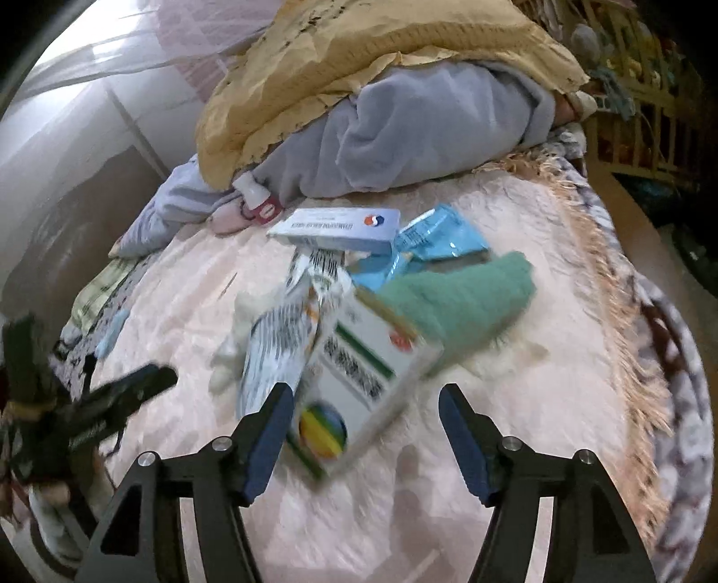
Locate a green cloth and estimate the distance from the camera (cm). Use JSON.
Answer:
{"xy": [466, 300], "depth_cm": 15.6}

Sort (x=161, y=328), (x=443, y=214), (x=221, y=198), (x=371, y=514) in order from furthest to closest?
(x=221, y=198), (x=161, y=328), (x=443, y=214), (x=371, y=514)

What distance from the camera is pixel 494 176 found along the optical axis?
0.250 m

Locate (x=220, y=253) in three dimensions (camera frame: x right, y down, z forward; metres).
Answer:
(-0.266, -0.122, 0.464)

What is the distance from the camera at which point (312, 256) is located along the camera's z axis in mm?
252

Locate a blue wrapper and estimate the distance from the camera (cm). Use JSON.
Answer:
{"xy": [440, 237], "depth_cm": 21.7}

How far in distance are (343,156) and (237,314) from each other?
205mm

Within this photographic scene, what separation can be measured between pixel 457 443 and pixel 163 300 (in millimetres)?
642

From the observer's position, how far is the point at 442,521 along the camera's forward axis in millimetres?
110

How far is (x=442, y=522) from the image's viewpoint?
110 mm

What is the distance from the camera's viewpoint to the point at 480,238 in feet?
0.680

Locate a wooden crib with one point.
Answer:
[637, 90]

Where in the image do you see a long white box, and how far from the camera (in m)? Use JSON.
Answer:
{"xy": [340, 226], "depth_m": 0.240}

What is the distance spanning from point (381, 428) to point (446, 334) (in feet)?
0.233

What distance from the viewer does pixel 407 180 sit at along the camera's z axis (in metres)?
0.284

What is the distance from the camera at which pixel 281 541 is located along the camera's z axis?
0.133m

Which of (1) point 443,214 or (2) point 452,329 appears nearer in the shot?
(2) point 452,329

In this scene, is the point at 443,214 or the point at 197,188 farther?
the point at 197,188

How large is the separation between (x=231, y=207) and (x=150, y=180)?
174.7 cm

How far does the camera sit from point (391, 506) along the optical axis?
0.128 meters

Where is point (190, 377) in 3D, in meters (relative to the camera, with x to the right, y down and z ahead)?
(-0.224, 0.078, 0.308)
